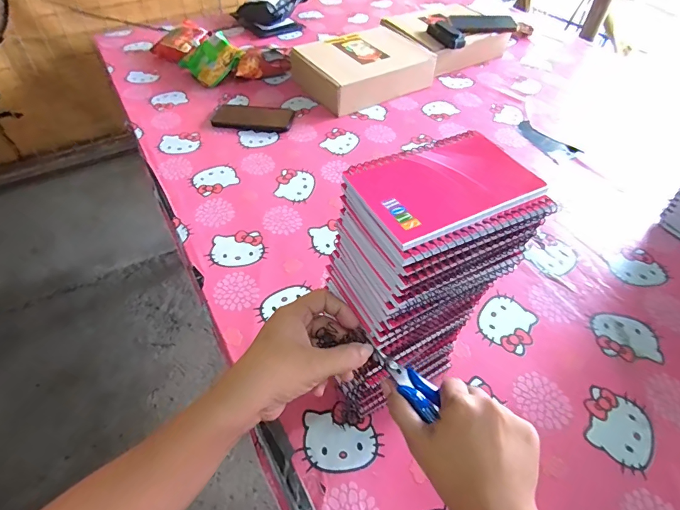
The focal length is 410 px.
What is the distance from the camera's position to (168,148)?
804 mm

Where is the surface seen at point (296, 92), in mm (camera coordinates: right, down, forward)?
(-102, -383, 975)

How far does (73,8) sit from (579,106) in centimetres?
129.8

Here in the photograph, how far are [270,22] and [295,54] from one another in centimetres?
28.2

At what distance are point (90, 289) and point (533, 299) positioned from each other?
66.35 inches

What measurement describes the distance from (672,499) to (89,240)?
1.724 m

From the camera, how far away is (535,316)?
1.868 ft

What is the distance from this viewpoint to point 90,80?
124.9 cm

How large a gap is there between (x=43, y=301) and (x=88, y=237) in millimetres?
346

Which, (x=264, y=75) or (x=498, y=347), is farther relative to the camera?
(x=264, y=75)

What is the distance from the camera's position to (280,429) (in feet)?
1.497

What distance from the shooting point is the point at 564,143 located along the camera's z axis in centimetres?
83.4

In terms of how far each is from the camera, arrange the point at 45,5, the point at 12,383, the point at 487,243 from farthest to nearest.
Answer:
the point at 12,383
the point at 45,5
the point at 487,243

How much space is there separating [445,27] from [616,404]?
35.79 inches

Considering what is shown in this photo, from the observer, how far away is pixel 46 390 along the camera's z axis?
1.386 m

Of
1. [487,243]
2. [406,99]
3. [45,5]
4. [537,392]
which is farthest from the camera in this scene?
[45,5]

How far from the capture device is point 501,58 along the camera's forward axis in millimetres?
1087

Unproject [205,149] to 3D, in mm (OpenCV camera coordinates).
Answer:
(-262, -207, 808)

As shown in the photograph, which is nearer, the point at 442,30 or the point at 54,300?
the point at 442,30

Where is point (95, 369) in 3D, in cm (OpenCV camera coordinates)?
(-84.4, 39.5, 142.4)

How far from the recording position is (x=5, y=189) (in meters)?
1.292

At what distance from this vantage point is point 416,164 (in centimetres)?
31.1

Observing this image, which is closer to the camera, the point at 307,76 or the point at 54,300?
the point at 307,76
